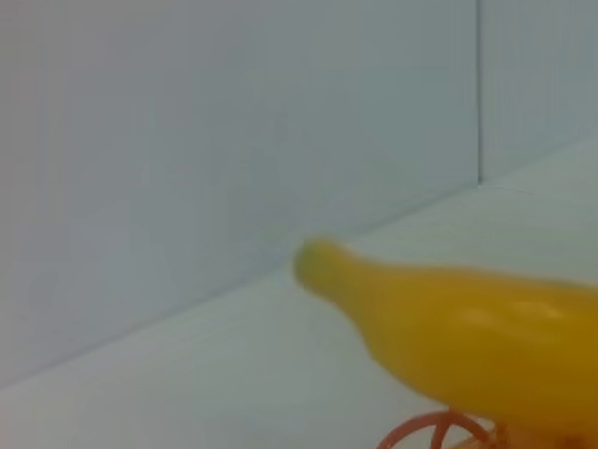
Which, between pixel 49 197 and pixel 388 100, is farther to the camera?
pixel 388 100

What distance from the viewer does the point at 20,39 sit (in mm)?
438

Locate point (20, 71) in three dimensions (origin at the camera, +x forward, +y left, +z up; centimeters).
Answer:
(44.1, 10.7, 5.9)

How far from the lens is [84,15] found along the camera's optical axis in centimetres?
45.6

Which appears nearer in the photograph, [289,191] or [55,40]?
[55,40]

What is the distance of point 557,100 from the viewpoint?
2.401 ft

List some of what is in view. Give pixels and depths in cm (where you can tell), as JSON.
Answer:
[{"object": "white panelled wall", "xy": [144, 73], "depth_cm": 48.3}, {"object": "banana", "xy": [562, 355]}]

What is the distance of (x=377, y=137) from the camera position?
606 millimetres

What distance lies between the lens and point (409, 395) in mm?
443

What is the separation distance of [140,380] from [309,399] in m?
0.076

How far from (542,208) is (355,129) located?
0.433 feet

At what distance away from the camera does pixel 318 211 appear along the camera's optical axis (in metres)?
0.584

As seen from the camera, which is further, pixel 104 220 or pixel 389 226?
pixel 389 226

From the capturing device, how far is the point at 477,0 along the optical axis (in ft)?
2.117

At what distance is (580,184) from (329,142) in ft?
0.623

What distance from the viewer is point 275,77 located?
540mm

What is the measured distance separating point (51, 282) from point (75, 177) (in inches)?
1.80

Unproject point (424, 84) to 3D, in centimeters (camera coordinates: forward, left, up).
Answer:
(62.5, -7.1, 7.9)
